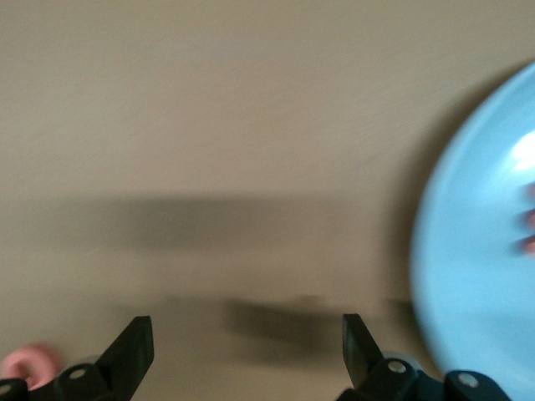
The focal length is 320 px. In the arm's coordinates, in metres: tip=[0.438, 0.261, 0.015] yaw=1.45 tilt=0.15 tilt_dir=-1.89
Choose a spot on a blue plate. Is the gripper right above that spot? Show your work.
Blue plate: at (472, 275)
Where the gripper would land: (255, 303)
Offset right in the image ≈ 0.112 m
Offset up in the image ≈ 0.021 m
Image right, in the arm's axes = (cos(yaw), sin(yaw)) = (cos(1.45), sin(1.45)) = (0.121, 0.993)
Image up, in the arm's axes = (-sin(yaw), cos(yaw)) = (-0.993, 0.121)
Move = offset right × image right + offset up × image up = 0.112 × (0.121, 0.993) + 0.021 × (-0.993, 0.121) = (-0.007, 0.114) m
Goal = tip + move = (0.438, 0.261) + (-0.007, 0.114) = (0.431, 0.375) m
Length of the move = √((-0.007)² + 0.114²) = 0.114 m
Lined up (within 0.02 m)? 0.114 ≥ 0.02, so no
